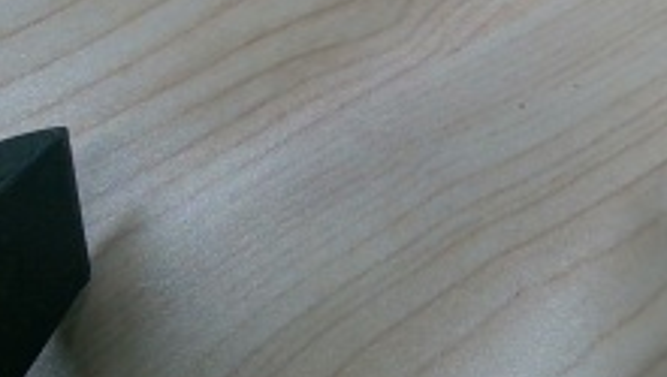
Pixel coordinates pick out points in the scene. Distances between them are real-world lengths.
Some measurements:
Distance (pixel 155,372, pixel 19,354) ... 4.5 centimeters
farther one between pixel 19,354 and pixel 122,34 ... pixel 122,34
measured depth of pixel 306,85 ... 14.6 centimeters
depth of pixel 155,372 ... 12.6 centimeters
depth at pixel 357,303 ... 13.1 centimeters
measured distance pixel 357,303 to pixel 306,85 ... 4.9 centimeters
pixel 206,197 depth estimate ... 13.7 centimeters
